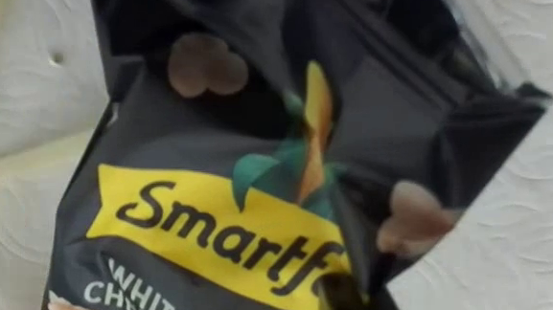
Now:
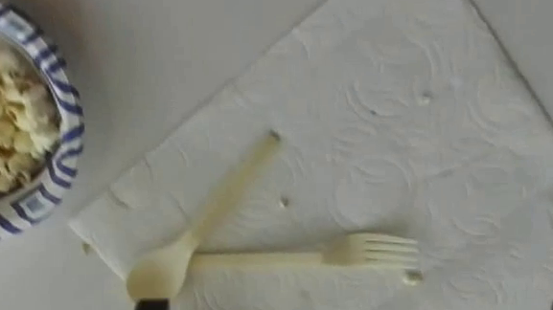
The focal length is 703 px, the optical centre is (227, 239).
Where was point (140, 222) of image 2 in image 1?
out of view
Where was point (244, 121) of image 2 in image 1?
out of view
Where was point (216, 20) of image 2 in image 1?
out of view
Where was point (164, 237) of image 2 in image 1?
out of view
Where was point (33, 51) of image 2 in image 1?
out of view
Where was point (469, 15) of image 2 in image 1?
out of view
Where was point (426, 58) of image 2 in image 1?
out of view
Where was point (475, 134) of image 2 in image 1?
out of view
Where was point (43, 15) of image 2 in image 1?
out of view
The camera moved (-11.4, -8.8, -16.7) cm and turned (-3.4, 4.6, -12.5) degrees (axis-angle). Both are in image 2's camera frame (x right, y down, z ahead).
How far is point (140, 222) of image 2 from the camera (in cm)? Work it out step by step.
Same point in image 1: out of view, so can't triangulate
Estimated depth ~ 46.7 cm
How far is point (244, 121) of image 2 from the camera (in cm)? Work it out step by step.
Same point in image 1: out of view, so can't triangulate
Estimated depth ~ 43.9 cm
